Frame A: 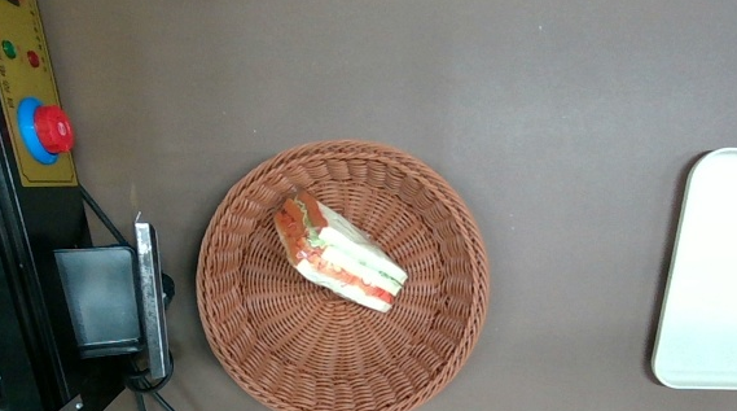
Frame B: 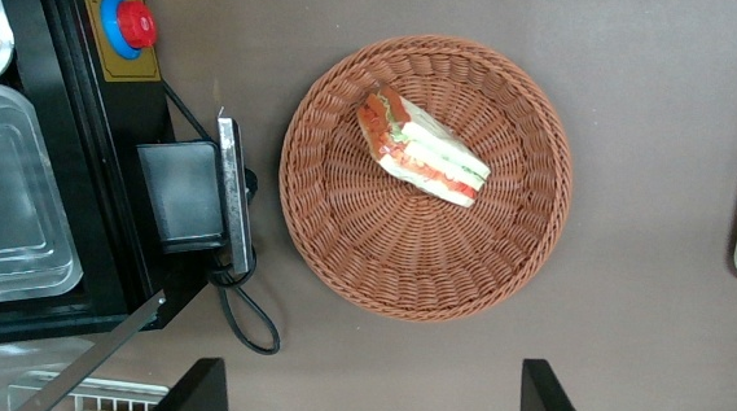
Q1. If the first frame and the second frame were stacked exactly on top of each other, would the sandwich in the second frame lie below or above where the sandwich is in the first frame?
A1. Above.

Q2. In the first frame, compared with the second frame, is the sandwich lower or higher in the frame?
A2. Lower.

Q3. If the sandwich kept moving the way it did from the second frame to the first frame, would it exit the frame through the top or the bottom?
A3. The bottom.

